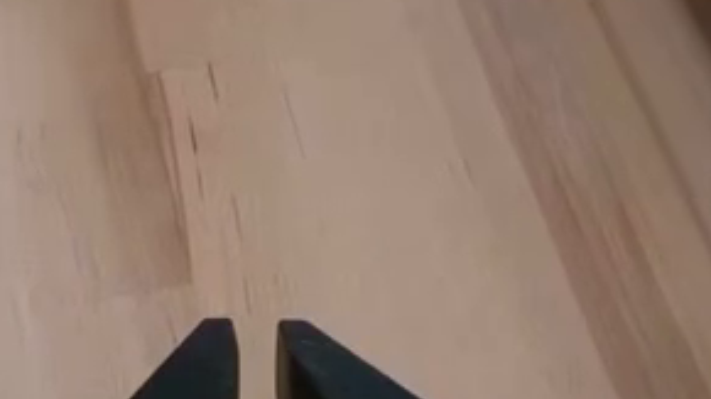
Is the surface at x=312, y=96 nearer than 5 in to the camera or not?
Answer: No
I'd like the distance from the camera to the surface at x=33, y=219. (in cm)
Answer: 21.9 cm
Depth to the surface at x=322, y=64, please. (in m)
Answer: 0.268 m
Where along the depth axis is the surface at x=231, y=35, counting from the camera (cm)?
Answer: 26.4 cm
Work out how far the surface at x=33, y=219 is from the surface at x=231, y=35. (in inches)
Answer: 3.6 in
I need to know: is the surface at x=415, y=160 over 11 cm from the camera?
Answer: Yes
